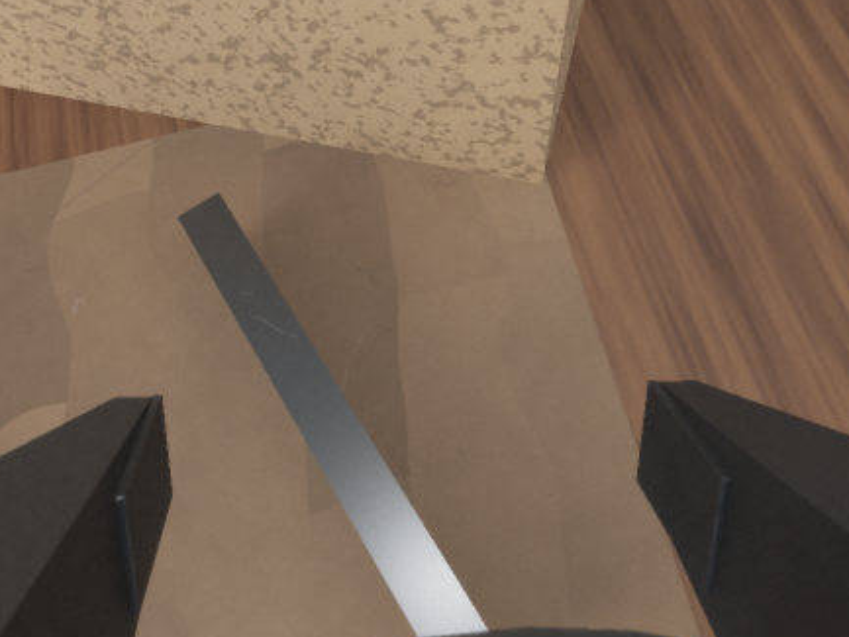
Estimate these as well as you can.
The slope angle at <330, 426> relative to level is 0 degrees.
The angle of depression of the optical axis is 71 degrees.
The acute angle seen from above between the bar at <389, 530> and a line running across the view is 57 degrees.
